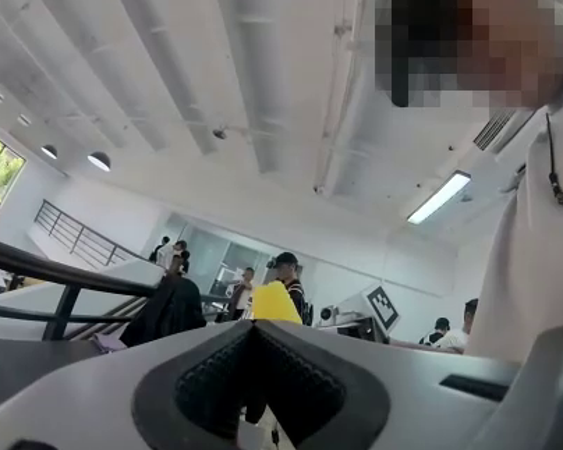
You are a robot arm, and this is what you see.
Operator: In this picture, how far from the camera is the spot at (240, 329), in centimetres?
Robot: 10 cm
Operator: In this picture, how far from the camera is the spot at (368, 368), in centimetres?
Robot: 7 cm
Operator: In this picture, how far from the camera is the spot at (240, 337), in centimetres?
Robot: 10 cm
